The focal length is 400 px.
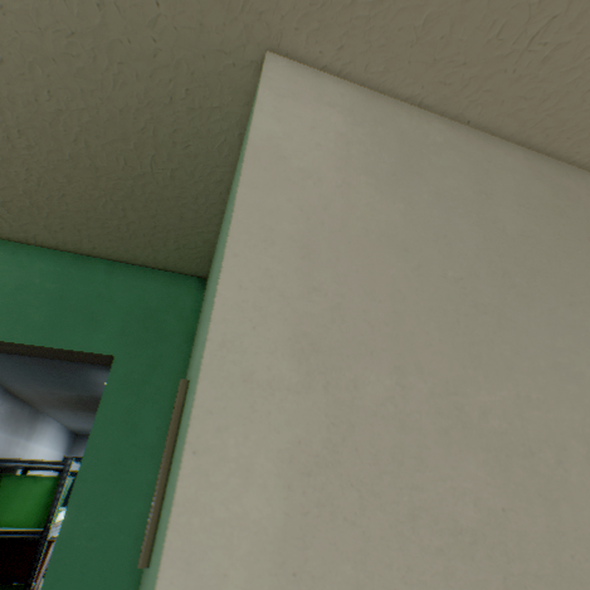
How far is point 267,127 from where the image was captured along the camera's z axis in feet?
2.51

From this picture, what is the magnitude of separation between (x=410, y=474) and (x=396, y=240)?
15.6 inches

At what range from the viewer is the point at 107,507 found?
1.53 m

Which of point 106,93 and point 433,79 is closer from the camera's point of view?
point 433,79

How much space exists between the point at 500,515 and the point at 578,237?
2.27ft

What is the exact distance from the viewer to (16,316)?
1.67 m

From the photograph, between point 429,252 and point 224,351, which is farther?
point 429,252

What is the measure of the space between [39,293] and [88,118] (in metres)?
0.90

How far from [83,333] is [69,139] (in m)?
0.82

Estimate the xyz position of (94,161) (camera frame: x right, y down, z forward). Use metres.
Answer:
(-0.59, -0.41, 1.26)

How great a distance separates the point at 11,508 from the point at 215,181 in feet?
11.9

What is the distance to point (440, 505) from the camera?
58 centimetres

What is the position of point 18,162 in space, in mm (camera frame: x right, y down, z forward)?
(-836, -413, 1299)

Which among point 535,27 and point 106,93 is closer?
point 535,27

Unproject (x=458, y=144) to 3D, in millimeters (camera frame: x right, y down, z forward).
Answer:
(406, -375, 925)

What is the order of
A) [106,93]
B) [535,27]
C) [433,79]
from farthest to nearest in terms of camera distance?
1. [106,93]
2. [433,79]
3. [535,27]

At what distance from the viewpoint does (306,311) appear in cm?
64

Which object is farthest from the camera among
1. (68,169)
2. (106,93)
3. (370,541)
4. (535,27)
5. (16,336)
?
(16,336)

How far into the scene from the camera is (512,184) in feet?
3.04

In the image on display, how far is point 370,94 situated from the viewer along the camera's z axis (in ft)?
2.95

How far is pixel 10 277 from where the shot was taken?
5.63 ft

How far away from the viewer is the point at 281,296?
2.09ft

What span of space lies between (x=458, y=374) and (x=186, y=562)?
0.46 meters
